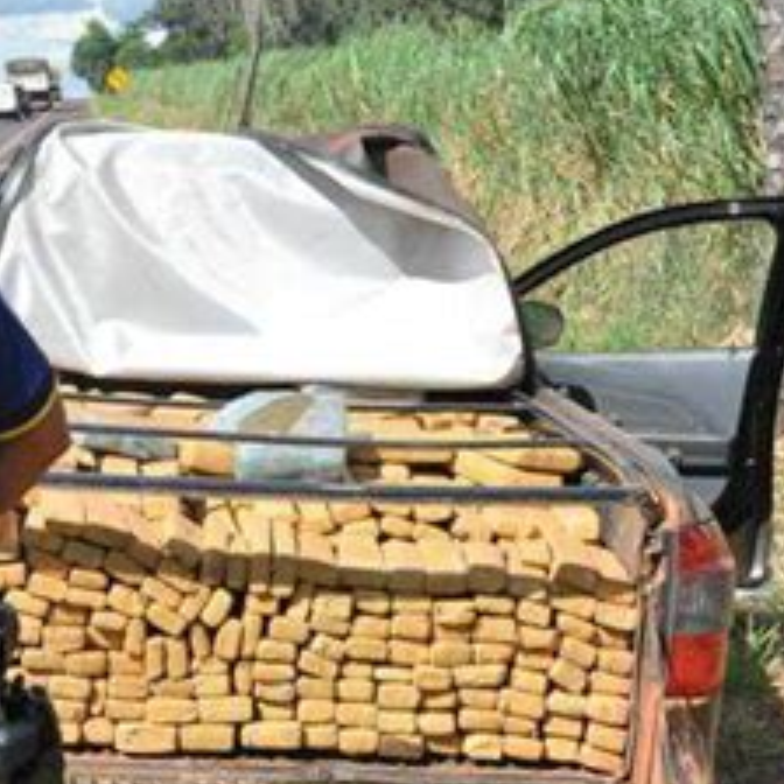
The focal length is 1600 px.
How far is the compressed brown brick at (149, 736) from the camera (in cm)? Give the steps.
Edges: (113, 738), (177, 738)
Real size ~ 13.8 cm
Size in pixels = 177 - 113 = 64 px
Distance = focal length * real size / size in pixels = 1600 * 13.8 / 64 = 345.0 cm
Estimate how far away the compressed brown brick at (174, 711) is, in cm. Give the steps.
Edges: (145, 709), (198, 711)
Real size ~ 11.4 cm
Size in pixels = sqrt((198 - 145)**2 + (711 - 709)**2) = 53 px
Distance = focal length * real size / size in pixels = 1600 * 11.4 / 53 = 344.2 cm
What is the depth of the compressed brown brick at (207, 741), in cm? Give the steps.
Edges: (179, 739), (235, 739)
Real size ~ 12.2 cm
Size in pixels = 235 - 179 = 56 px
Distance = focal length * real size / size in pixels = 1600 * 12.2 / 56 = 348.6 cm
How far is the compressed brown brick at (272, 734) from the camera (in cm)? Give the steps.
Edges: (240, 735), (304, 735)
Real size ~ 13.8 cm
Size in pixels = 304 - 240 = 64 px
Distance = focal length * real size / size in pixels = 1600 * 13.8 / 64 = 345.0 cm
